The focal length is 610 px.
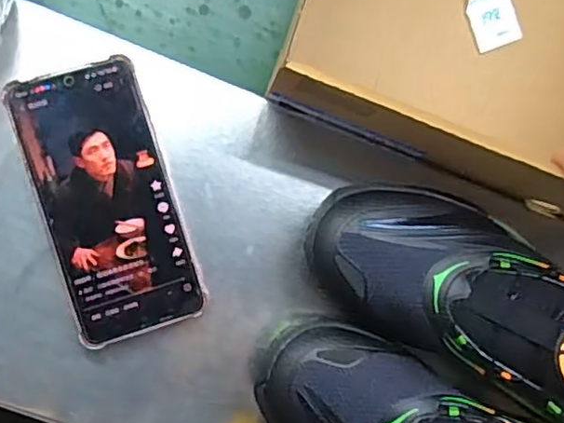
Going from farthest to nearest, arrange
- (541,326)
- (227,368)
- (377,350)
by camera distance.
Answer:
(227,368)
(377,350)
(541,326)

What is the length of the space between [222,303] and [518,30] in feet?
0.949

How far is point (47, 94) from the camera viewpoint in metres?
0.369

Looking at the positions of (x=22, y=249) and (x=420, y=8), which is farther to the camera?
(x=420, y=8)

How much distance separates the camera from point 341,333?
34.7 centimetres

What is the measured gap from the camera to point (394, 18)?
441 millimetres

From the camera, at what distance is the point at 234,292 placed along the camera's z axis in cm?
38.7

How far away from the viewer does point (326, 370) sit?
33.3 centimetres

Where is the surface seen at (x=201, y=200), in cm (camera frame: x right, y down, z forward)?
(-5.1, -0.6, 39.0)

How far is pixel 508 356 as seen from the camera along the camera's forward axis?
318 millimetres

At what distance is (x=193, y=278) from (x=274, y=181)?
0.081 meters

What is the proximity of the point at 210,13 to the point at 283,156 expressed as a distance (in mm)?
115

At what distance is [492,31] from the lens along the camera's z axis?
44.5cm

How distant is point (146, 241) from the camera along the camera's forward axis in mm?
370

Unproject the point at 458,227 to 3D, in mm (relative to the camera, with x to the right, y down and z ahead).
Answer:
(101, 10, 351)

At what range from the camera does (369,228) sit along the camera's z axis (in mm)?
343

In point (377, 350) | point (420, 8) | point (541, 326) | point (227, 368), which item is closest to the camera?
point (541, 326)

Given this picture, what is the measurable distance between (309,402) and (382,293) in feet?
0.240

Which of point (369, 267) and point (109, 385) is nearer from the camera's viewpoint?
point (369, 267)

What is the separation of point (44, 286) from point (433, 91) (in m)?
0.297

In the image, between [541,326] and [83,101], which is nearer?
[541,326]

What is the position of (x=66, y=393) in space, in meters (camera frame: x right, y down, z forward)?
(-0.133, 0.112, 0.374)

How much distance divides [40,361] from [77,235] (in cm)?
8.3
